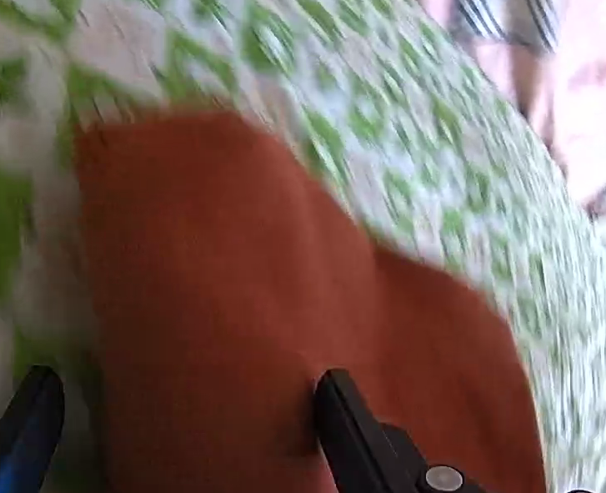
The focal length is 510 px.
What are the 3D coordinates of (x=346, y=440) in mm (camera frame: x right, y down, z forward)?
(10, 41, 104)

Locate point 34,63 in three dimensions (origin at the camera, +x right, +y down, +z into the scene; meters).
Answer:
(-0.094, -0.067, 0.159)

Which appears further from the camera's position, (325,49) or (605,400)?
(605,400)

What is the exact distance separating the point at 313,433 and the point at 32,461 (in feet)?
0.219

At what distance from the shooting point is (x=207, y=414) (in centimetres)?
11.2

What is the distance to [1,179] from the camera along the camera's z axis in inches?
5.32

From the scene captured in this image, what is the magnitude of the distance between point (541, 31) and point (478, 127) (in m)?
0.202

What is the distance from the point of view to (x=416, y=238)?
357 millimetres

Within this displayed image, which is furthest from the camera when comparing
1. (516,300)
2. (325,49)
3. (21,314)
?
(516,300)

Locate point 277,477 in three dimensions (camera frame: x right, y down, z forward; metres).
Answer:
(-0.004, 0.052, 0.109)

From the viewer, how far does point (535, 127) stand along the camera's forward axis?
2.331 feet

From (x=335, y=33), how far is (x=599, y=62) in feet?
1.789

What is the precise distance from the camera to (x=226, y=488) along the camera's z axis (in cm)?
10.4

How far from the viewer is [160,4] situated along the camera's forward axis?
0.222 m

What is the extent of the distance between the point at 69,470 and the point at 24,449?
1.67 inches

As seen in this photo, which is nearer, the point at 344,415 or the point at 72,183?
the point at 344,415

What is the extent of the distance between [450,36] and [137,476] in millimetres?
584

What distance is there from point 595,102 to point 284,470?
0.826 m

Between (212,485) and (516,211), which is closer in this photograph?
(212,485)

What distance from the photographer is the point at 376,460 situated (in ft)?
0.296

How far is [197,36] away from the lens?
23.7 centimetres

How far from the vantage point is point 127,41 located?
198 millimetres

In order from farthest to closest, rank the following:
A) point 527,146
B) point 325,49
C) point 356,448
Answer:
point 527,146 → point 325,49 → point 356,448
